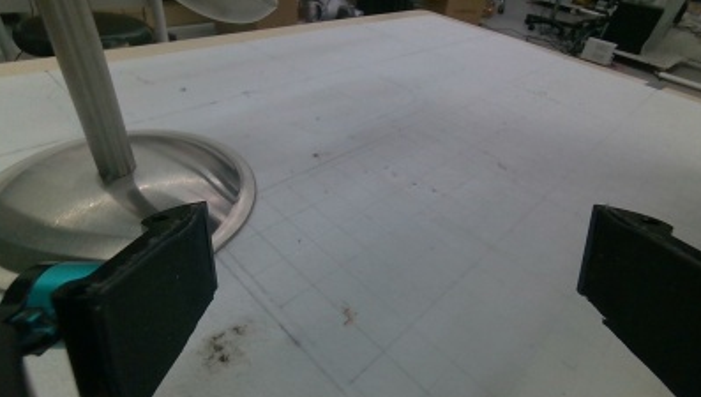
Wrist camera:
Depth check: which is nearer the camera, the surface at (514,44) or the surface at (652,46)? Answer in a sentence.
Of the two, the surface at (514,44) and the surface at (652,46), the one nearest the camera is the surface at (514,44).
I want the one farther from the camera, the surface at (126,221) or the surface at (641,304). Answer in a sentence.
Of the surface at (126,221) and the surface at (641,304), the more distant from the viewpoint is the surface at (126,221).
please estimate depth for the surface at (364,382)
I need it in inches. Answer in a sentence.
Seen from the camera, the surface at (364,382) lies at a depth of 6.2 in.
